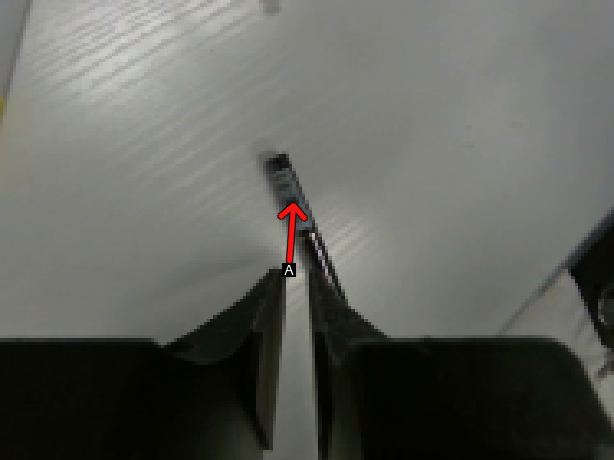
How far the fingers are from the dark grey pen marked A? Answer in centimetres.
3.0 cm.
